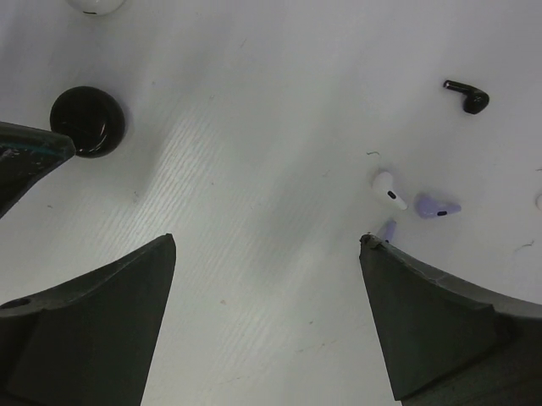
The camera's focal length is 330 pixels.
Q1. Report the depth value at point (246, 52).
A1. 23.4 centimetres

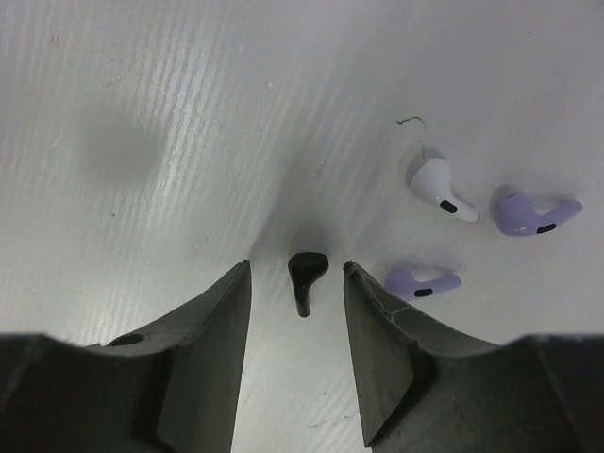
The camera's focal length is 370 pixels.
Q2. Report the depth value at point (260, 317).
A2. 16.7 centimetres

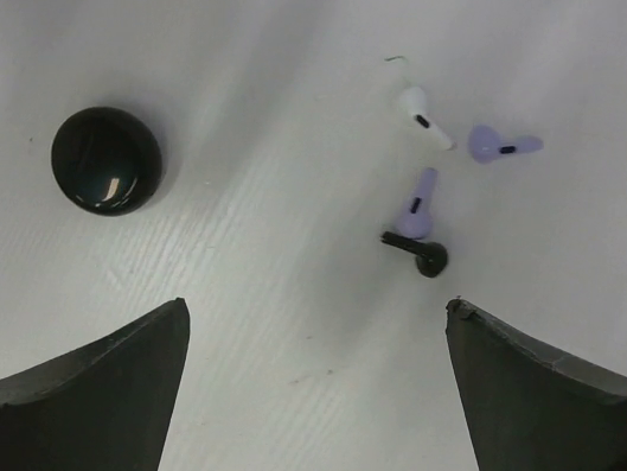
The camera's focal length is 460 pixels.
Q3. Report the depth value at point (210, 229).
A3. 22.7 centimetres

